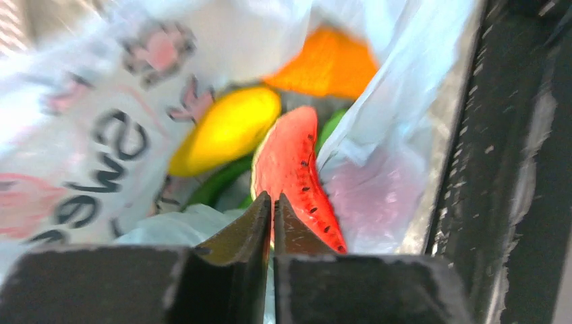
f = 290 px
1. Name the horizontal side of the mango near column 225, row 129, as seen in the picture, where the gripper is.
A. left B. right
B. right
2. i want the watermelon slice near column 290, row 163 where the mango near column 225, row 129 is. how far left/right, up/down and forward/back in camera terms?
A. right by 2.1 inches, up by 1.1 inches and forward by 1.1 inches B. left by 2.1 inches, up by 1.1 inches and forward by 1.1 inches C. left by 2.1 inches, down by 1.1 inches and forward by 1.1 inches D. right by 2.1 inches, down by 1.1 inches and forward by 1.1 inches
B. left by 2.1 inches, up by 1.1 inches and forward by 1.1 inches
